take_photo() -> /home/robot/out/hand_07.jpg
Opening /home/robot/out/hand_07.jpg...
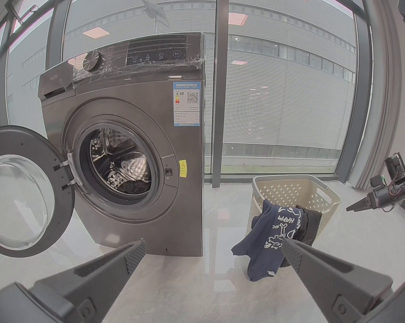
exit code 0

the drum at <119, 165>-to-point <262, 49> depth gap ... 14.0 cm
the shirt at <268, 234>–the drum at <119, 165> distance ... 79.0 cm
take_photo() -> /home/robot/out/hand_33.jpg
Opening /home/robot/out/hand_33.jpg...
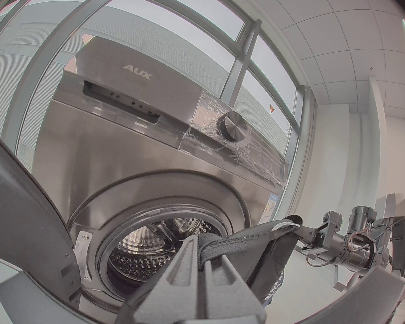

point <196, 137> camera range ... 20.6 cm
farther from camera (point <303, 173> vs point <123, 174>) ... Point <303, 173>
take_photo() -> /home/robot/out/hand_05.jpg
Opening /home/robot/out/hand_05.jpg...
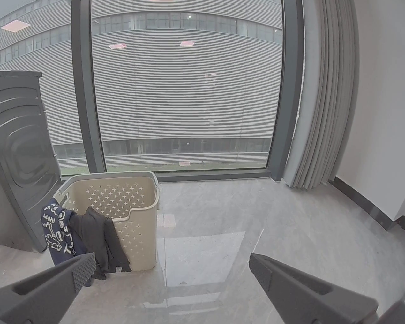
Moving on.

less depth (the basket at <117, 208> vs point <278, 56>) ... The basket at <117, 208>
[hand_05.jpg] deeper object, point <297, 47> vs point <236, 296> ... Point <297, 47>
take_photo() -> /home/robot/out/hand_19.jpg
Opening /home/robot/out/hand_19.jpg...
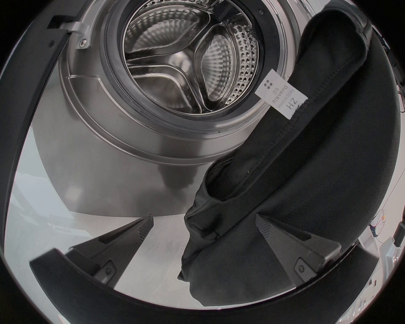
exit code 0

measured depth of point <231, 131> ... 21.6 cm
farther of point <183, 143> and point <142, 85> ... Point <142, 85>
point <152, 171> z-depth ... 20.1 cm
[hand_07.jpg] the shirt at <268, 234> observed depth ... 40.6 cm
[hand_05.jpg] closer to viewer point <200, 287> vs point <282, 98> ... Point <200, 287>
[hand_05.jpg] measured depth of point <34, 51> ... 66.1 cm
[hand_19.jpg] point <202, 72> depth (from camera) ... 34.9 cm
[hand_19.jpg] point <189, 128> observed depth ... 18.1 cm
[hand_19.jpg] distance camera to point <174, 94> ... 38.0 cm
